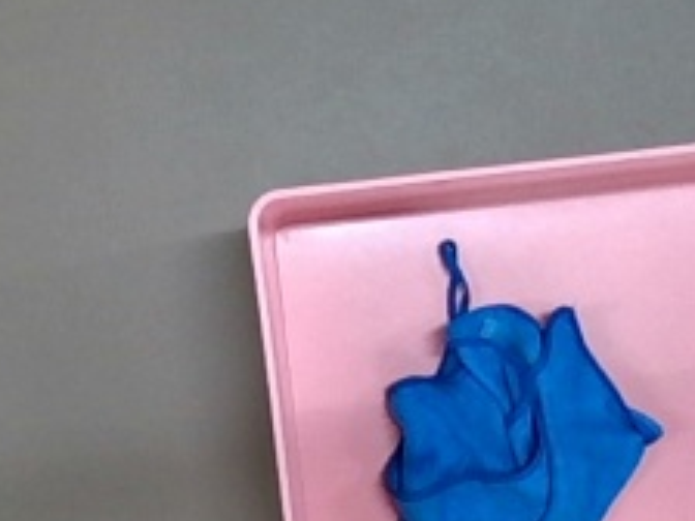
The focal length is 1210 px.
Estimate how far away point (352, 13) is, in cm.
61.3
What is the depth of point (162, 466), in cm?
64.8
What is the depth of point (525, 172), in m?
0.532
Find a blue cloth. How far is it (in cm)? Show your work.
Location: (519, 451)
Endpoints: (388, 388), (605, 508)
Size in the image = √((605 − 388)² + (508 − 388)²) = 248 px
Real size ≈ 12.8 cm
Depth = focal length × real size ÷ size in the image = 1210 × 12.8 ÷ 248 = 62.5 cm
